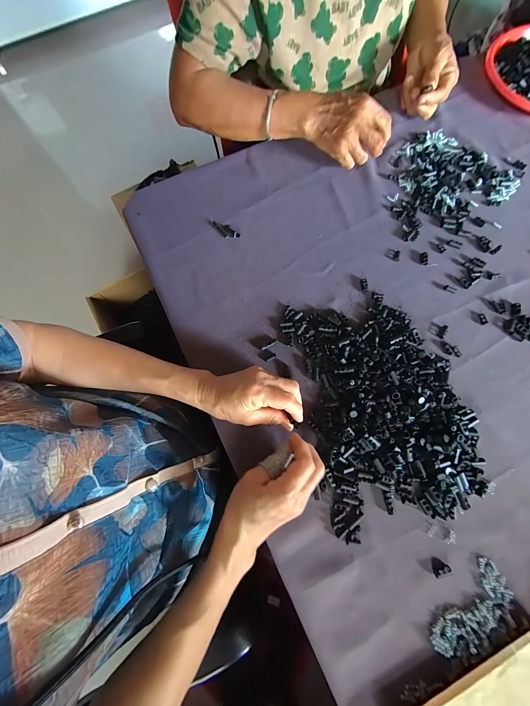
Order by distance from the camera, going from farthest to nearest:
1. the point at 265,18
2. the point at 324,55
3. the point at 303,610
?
the point at 324,55 → the point at 265,18 → the point at 303,610

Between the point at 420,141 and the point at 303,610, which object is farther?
the point at 420,141

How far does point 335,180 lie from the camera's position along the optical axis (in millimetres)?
451

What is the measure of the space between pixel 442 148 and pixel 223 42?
0.386 meters

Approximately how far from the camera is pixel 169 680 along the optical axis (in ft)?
0.772

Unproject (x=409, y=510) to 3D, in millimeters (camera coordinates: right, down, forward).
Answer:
(172, 187, 322)

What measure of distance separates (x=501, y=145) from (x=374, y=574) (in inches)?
27.13

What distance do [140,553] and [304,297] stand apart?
35.1 cm

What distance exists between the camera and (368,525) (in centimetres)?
31.9

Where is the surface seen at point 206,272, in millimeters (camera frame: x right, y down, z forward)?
(-89, -122, 412)

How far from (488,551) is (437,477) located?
0.100 metres

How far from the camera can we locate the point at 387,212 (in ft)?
1.432

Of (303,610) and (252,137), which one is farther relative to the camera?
(252,137)

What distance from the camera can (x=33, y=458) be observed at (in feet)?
0.578

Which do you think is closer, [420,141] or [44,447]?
[44,447]

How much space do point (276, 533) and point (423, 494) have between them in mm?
181

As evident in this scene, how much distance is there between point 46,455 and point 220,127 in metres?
0.523

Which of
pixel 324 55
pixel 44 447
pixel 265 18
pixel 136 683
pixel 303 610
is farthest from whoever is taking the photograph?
pixel 324 55

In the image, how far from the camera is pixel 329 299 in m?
0.395

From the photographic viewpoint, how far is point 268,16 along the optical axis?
386 millimetres

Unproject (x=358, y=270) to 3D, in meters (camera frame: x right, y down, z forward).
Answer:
(0.141, -0.124, 0.408)

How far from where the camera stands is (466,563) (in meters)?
0.309

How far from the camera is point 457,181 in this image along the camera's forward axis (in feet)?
1.450
